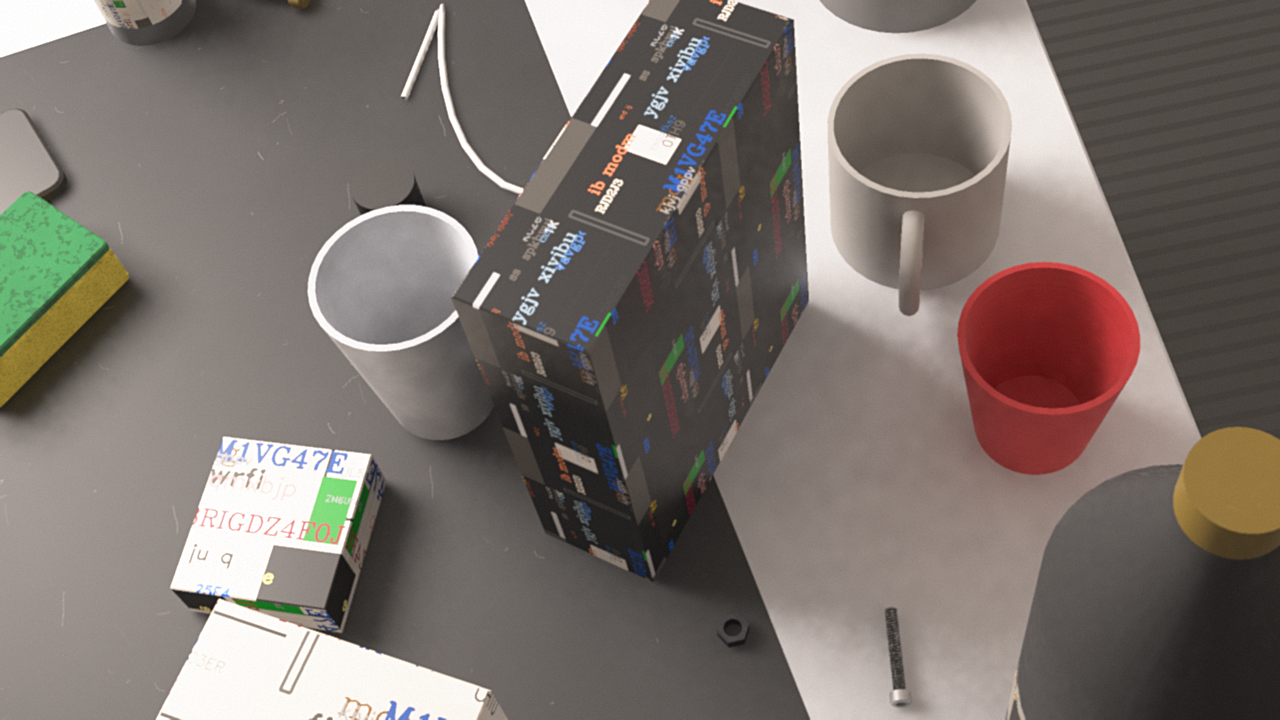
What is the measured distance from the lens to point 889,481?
767 mm

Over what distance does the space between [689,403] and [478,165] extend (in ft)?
0.809

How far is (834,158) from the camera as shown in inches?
30.42

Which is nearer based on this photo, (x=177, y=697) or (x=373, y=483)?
(x=177, y=697)

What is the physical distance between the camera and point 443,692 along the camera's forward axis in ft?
2.168

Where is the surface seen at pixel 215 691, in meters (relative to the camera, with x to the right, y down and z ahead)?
(-0.174, 0.136, 0.673)

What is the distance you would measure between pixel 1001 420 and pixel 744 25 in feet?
0.679

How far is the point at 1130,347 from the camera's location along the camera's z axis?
0.702m

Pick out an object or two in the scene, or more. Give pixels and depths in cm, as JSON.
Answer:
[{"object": "box", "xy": [281, 532], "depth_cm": 75.8}]

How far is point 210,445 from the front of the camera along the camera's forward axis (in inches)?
32.31

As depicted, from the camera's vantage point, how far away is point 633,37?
64.9 centimetres

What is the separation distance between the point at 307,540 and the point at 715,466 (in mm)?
193

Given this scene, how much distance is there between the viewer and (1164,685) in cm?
45.3

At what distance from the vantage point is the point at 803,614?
0.739 m

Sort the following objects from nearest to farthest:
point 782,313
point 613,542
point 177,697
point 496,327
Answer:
point 496,327
point 177,697
point 613,542
point 782,313

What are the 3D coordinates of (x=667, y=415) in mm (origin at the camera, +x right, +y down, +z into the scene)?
(11, 23, 683)

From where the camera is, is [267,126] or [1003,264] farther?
[267,126]

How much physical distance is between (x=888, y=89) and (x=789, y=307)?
0.121 m
